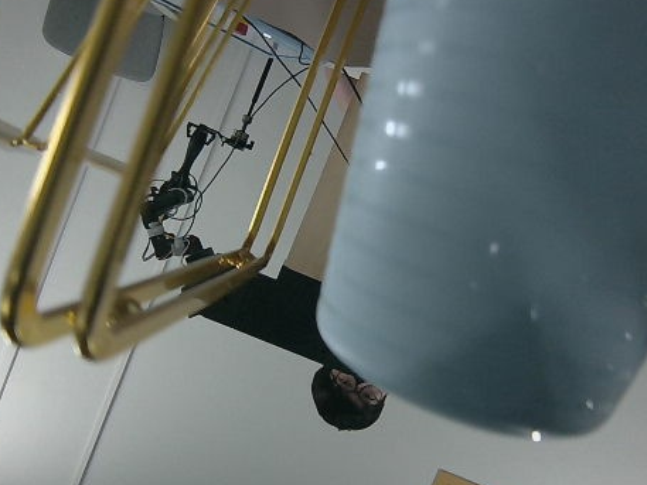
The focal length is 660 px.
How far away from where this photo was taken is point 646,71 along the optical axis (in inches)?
4.24

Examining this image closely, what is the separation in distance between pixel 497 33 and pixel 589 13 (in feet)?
0.05

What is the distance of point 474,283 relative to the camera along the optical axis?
120mm

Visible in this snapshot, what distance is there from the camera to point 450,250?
0.12 meters

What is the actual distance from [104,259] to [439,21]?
2.84 inches

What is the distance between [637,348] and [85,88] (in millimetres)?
115

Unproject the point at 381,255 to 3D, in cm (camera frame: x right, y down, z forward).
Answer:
(1.1, 0.2, 12.7)

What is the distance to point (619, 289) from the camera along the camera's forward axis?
0.399 ft

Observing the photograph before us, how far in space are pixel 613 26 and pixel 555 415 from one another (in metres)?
0.07

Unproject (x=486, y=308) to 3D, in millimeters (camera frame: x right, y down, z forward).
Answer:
(30, 12, 120)

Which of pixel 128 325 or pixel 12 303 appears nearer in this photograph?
pixel 12 303

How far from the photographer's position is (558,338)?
0.12 metres

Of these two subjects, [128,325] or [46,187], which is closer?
[46,187]

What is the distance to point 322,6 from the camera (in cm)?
50.8

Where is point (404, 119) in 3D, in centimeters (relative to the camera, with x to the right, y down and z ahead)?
(1.5, -2.3, 12.3)

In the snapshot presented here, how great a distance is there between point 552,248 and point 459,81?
34 millimetres

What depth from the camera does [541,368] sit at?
0.12m

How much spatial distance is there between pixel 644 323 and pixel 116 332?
0.10 metres

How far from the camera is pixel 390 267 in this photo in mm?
126

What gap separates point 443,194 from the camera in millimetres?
119
